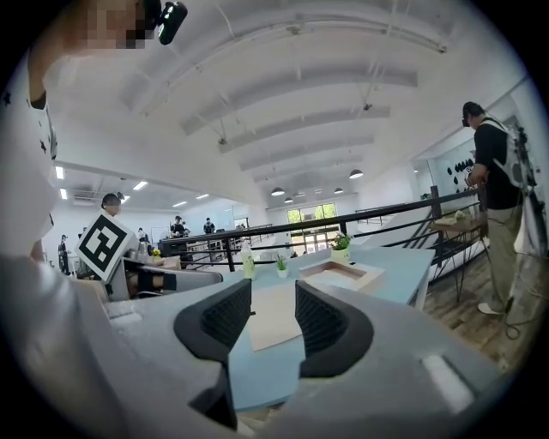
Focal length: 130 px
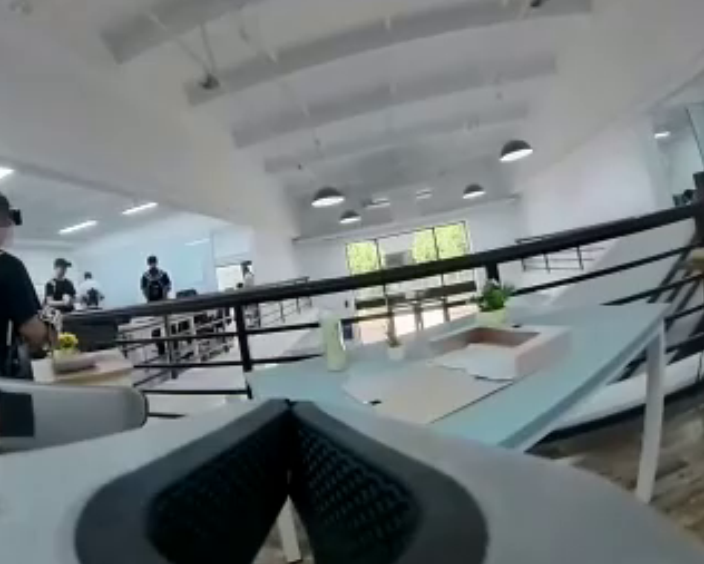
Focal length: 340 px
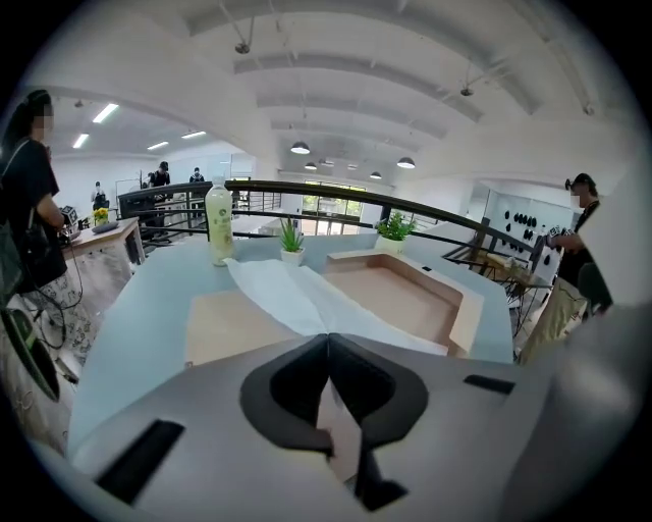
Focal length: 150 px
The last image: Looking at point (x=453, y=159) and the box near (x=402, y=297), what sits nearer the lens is the box near (x=402, y=297).
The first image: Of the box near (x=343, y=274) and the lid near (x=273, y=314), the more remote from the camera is the box.
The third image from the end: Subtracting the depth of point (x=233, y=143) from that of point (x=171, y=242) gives -1.51 meters.
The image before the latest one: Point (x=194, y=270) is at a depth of 5.16 meters.
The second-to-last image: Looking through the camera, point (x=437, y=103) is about 5.07 meters away.
